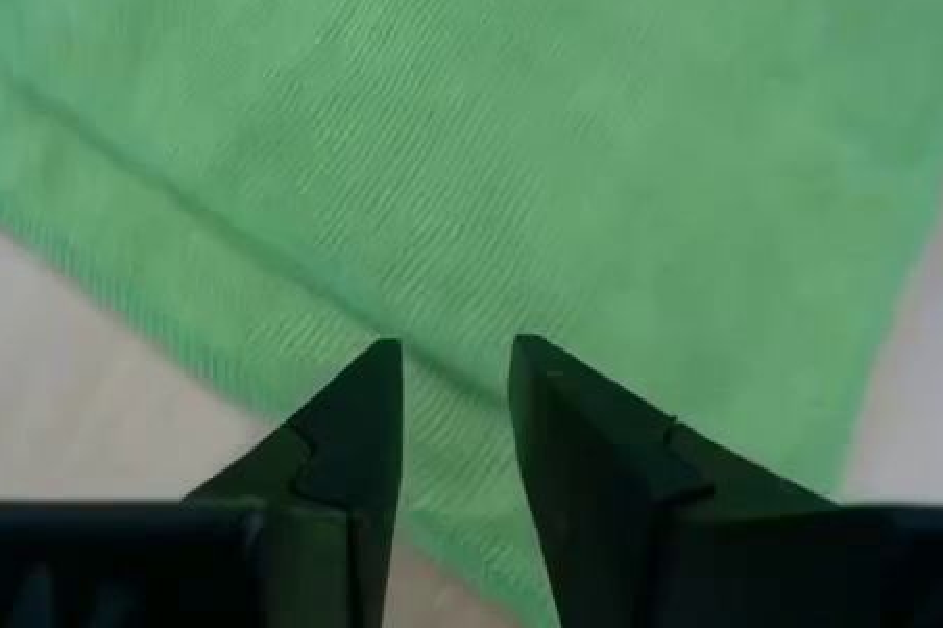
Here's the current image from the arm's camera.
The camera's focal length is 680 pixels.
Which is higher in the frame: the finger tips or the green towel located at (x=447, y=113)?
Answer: the green towel located at (x=447, y=113)
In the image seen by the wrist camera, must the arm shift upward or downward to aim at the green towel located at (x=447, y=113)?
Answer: up
